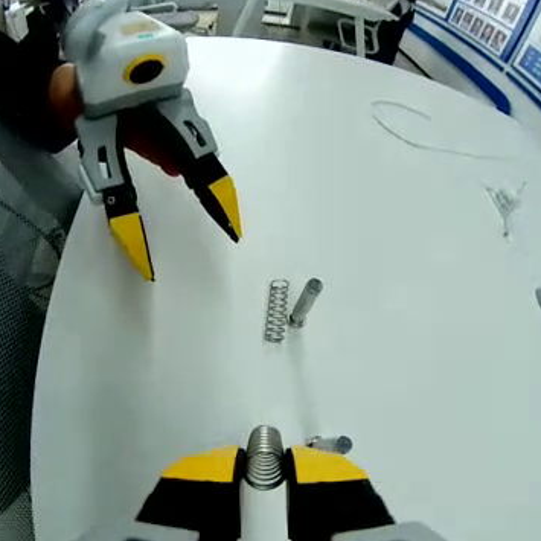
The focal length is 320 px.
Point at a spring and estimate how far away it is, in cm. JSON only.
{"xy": [276, 317], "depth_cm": 26.1}
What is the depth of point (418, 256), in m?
0.323
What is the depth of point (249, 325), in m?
0.260
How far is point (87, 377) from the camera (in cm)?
21.9
